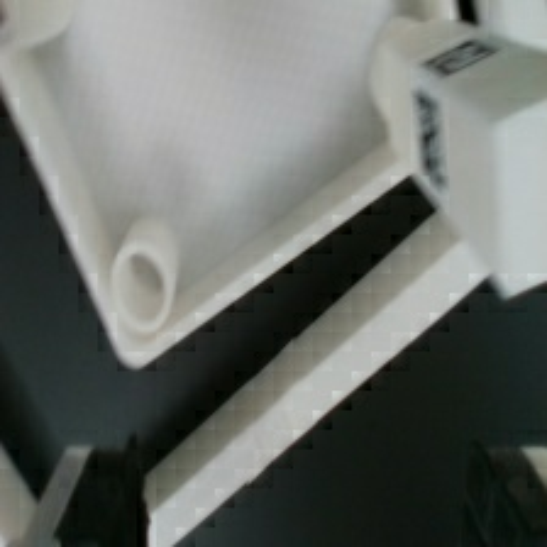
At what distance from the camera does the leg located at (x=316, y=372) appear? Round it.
9 inches

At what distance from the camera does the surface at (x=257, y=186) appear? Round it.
9 inches

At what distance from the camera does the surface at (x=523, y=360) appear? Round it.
11 inches

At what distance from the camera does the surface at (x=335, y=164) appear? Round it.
9 inches

